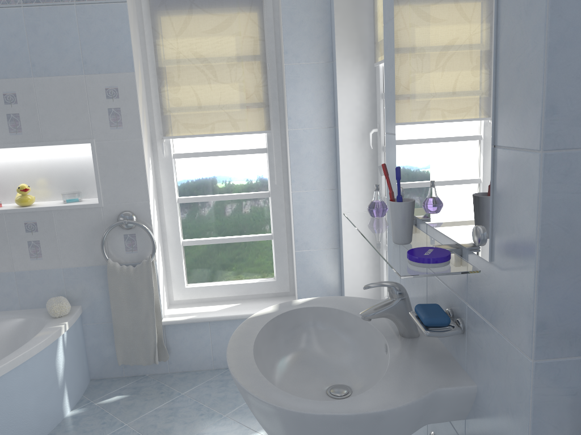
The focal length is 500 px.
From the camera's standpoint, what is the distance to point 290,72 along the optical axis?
8.53 feet

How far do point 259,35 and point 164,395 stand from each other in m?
1.99

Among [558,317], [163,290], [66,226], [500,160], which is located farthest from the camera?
[163,290]

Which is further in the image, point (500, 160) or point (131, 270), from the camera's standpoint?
point (131, 270)

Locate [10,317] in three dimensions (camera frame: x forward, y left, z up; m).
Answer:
(2.68, 1.49, -0.53)

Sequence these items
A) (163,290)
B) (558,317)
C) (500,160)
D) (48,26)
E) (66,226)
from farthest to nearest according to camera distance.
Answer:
(163,290), (66,226), (48,26), (500,160), (558,317)

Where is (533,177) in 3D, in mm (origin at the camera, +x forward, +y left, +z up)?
(761, -368, 60)

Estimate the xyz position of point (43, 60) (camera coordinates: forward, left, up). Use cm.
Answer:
(251, 123, 79)

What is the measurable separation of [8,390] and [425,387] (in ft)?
6.21

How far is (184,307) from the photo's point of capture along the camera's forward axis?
2956 millimetres

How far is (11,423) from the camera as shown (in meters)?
2.16

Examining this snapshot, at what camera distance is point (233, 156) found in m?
2.87

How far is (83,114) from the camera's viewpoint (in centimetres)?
257

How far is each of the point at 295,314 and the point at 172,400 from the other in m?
1.42

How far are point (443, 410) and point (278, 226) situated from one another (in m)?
1.95

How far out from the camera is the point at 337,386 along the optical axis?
4.29ft

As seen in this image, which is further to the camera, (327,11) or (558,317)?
(327,11)

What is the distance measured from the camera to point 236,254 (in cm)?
298

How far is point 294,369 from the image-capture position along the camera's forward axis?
4.55ft

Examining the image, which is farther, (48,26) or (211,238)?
(211,238)

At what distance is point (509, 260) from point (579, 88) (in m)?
0.29

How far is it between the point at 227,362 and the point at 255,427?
1307mm

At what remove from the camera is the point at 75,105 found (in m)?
2.56
